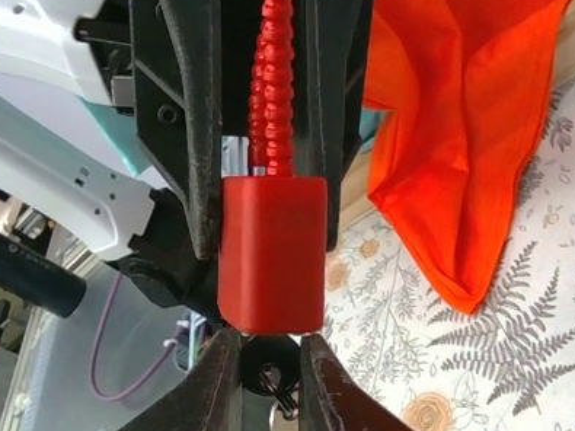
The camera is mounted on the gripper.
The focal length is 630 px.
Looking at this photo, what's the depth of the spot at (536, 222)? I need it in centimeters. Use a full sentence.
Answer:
The distance from the camera to the spot at (536, 222) is 43.4 cm.
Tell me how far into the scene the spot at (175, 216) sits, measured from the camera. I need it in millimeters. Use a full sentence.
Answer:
The depth of the spot at (175, 216) is 545 mm.
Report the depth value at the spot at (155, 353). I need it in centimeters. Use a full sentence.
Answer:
The camera is separated from the spot at (155, 353) by 70.7 cm.
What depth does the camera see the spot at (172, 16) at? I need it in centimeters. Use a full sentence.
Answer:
Looking through the camera, the spot at (172, 16) is about 14.7 cm away.
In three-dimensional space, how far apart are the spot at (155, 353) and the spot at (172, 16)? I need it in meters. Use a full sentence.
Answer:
The actual distance between the spot at (155, 353) and the spot at (172, 16) is close to 0.608 m.
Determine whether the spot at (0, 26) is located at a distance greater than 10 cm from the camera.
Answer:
Yes.
